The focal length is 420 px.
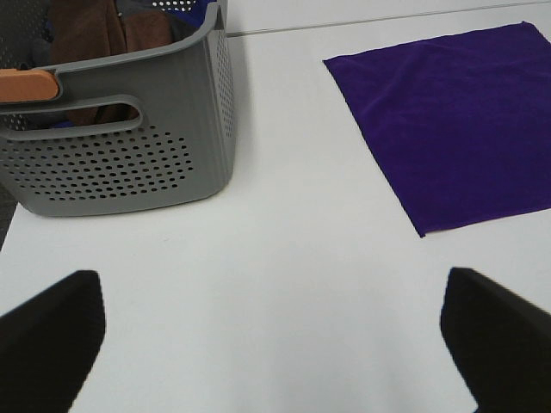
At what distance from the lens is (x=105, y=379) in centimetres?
35.1

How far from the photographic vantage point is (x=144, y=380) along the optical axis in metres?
0.35

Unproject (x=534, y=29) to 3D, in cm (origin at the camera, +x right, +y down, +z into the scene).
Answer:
(38.9, -23.6, 64.0)

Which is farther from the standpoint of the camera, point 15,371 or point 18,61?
point 18,61

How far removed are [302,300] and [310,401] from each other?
83mm

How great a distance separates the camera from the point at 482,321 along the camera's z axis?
0.335 feet

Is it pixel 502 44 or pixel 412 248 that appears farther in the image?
pixel 502 44

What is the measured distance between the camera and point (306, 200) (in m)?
0.46

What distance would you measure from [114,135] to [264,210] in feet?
0.55

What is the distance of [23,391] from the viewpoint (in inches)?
3.31

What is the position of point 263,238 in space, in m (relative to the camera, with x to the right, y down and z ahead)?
(-0.010, 0.052, 0.429)

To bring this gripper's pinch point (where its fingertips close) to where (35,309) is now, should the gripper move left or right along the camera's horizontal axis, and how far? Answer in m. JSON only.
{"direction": "left", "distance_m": 0.051}

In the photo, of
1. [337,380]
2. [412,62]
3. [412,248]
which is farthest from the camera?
[412,62]

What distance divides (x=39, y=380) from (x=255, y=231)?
348mm

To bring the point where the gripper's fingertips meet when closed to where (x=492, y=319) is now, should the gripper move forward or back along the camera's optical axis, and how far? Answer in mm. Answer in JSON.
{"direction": "back", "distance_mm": 22}

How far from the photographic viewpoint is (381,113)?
54.2cm

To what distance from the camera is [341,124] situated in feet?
1.75

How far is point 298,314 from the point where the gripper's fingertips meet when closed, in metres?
0.27

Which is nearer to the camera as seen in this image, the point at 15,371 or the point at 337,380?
the point at 15,371

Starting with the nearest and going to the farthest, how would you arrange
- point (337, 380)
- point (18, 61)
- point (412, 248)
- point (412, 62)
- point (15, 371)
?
point (15, 371), point (337, 380), point (412, 248), point (18, 61), point (412, 62)

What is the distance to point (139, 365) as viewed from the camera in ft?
1.17

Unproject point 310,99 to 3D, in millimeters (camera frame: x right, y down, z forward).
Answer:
(49, -119, 570)

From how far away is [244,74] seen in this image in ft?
2.02

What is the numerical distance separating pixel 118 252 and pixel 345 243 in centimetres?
22.8

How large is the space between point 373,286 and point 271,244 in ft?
0.34

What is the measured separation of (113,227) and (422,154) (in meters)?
0.35

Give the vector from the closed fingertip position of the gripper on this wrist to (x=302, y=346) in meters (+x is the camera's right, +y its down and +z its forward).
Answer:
(0.024, 0.101, 0.236)
